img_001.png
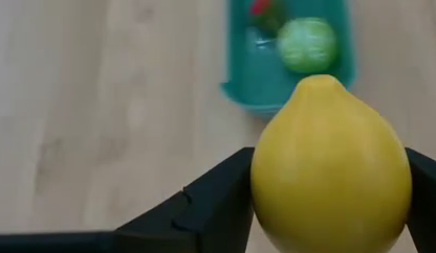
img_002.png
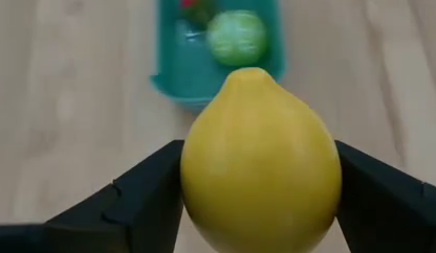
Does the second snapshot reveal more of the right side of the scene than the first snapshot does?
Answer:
Yes
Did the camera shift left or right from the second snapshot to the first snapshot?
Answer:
Left
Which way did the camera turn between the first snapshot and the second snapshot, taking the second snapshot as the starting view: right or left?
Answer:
Left
